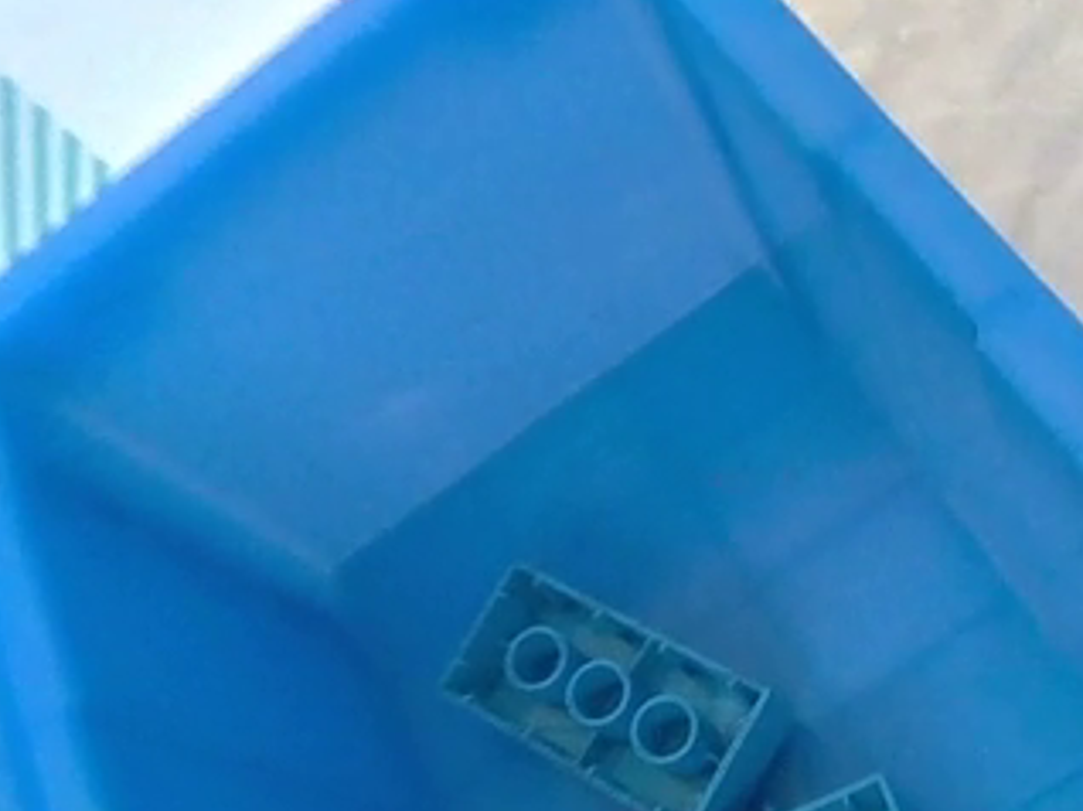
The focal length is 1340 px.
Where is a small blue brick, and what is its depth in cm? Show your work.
Position in the image: (676, 734)
Edge pixels: (576, 775), (657, 633)
Span in pixels = sqrt((657 - 576)^2 + (775 - 633)^2) = 163 px
True span ≈ 3.2 cm
Distance = focal length * true span / span in pixels = 1340 * 3.2 / 163 = 26.3 cm
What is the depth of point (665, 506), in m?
0.296
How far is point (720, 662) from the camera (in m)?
0.278
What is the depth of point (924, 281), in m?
0.173
